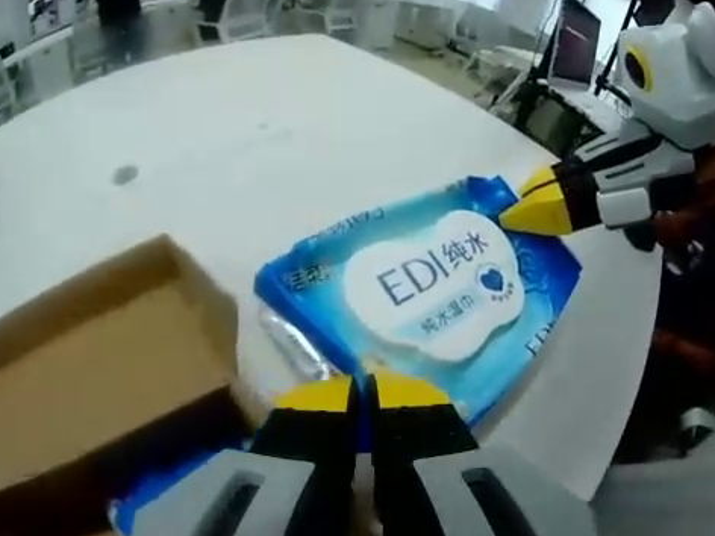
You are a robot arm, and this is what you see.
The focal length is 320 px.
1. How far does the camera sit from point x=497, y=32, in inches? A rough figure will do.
The depth is 124 in.
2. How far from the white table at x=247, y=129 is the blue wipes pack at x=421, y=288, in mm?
Just about 396 mm.
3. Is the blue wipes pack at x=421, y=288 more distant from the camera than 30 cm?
no
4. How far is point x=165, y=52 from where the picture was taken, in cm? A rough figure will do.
Point x=165, y=52 sits about 187 cm away.
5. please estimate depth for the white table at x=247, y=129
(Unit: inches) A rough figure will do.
Roughly 17 in.
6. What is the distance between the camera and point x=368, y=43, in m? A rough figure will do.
The depth is 3.02 m.
